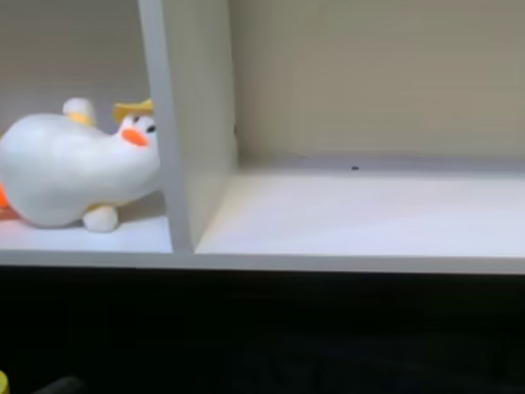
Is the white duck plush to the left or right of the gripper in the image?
left
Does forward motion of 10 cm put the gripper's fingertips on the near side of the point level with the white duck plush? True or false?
True.
